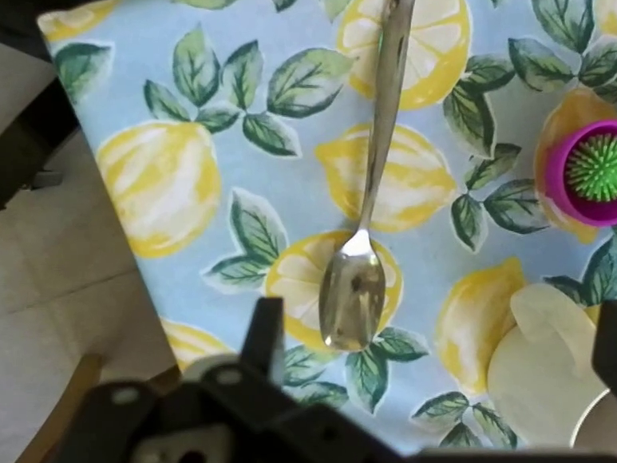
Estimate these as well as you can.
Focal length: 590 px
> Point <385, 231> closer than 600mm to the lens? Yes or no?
yes
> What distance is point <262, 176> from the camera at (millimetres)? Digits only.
338
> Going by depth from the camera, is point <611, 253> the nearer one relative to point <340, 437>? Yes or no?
no
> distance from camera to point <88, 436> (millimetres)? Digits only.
97
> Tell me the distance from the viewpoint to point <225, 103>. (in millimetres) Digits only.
329
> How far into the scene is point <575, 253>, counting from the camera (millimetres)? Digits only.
364
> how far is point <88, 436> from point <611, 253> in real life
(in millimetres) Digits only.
353
